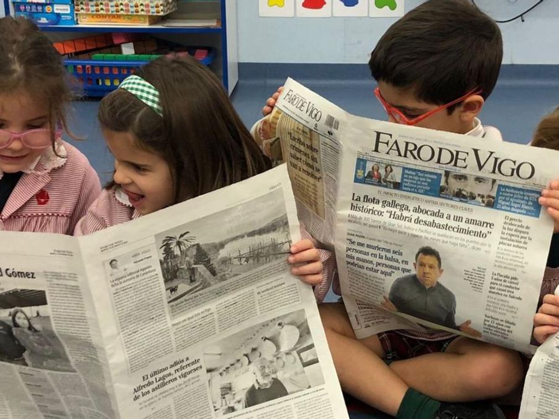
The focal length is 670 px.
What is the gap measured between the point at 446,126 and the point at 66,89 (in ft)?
2.05

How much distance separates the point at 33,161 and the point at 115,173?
7.9 inches

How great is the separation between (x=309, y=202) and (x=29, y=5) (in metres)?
2.22

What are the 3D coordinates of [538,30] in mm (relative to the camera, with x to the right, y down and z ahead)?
(1130, -783, 2996)

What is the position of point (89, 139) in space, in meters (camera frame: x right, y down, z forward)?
(-0.69, -0.25, 2.39)

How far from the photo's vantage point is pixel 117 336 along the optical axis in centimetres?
84

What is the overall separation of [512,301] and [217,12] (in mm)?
2386

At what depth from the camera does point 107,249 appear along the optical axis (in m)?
0.80

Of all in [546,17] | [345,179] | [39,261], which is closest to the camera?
[39,261]

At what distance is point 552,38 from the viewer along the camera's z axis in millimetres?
3011

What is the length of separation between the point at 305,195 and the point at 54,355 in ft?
1.47

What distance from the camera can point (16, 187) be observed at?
1.07 meters

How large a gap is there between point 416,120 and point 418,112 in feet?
0.10

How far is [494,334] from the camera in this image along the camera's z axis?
967 millimetres

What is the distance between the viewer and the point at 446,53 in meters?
1.10

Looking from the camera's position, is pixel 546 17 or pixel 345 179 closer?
pixel 345 179

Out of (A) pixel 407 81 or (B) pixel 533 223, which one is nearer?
(B) pixel 533 223

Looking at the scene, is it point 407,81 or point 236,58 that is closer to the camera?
point 407,81

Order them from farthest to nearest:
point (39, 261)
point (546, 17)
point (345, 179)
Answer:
1. point (546, 17)
2. point (345, 179)
3. point (39, 261)

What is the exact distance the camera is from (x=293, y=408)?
94cm

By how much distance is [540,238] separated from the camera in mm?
882

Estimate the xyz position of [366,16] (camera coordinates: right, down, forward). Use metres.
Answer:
(0.39, -0.86, 2.99)

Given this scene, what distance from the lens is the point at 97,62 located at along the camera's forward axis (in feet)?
9.22
